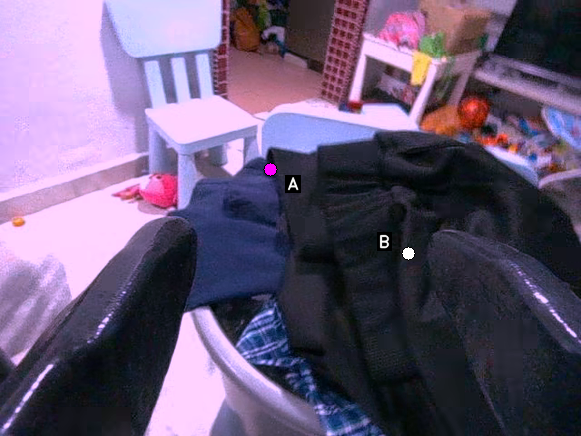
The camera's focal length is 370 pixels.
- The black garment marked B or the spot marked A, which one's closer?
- The black garment marked B
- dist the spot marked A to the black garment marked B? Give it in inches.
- 7.8 inches
